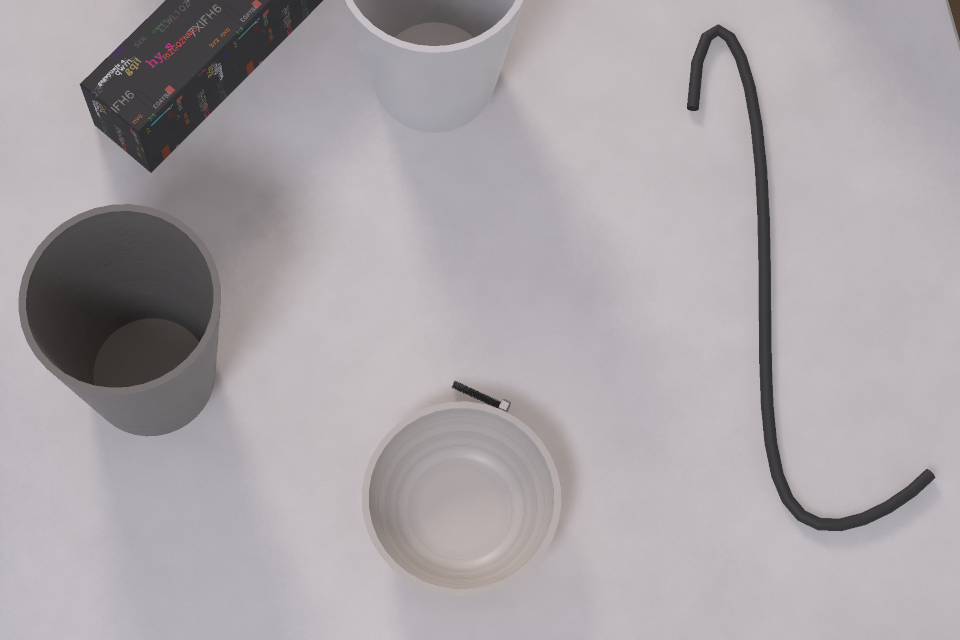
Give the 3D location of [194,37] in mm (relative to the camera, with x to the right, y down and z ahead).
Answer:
(-127, -126, 986)

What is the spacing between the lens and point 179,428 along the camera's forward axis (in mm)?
976

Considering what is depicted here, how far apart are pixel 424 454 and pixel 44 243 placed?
0.191 metres

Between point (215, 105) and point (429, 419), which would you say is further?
point (215, 105)

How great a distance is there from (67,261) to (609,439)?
0.817 feet

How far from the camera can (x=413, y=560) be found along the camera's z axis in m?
0.948

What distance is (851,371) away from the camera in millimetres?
991

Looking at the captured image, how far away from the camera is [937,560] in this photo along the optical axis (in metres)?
0.965

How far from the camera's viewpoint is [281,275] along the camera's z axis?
39.39 inches

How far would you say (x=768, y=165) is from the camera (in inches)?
40.24

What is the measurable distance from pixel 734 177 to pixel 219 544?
0.288 metres

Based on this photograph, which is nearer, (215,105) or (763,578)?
(763,578)

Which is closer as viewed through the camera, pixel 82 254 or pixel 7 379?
pixel 82 254

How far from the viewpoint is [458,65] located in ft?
3.067

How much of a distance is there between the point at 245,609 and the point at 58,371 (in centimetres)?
14.5

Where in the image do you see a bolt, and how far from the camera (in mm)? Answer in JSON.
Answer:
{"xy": [482, 396], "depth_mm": 980}

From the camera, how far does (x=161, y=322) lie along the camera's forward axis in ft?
3.242

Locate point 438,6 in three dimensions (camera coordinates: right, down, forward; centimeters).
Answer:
(-1.9, -14.5, 102.5)
